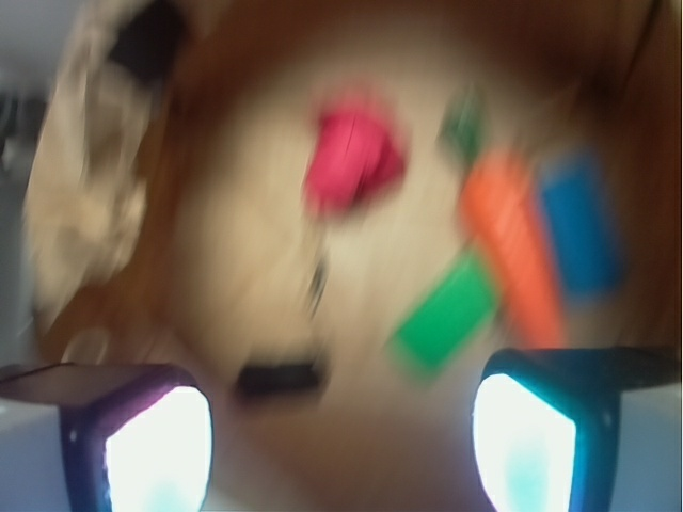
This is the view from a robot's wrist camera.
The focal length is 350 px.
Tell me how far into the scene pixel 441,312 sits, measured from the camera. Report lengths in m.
Maybe 0.169 m.
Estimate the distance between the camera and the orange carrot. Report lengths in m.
The camera is 0.155 m from the orange carrot.
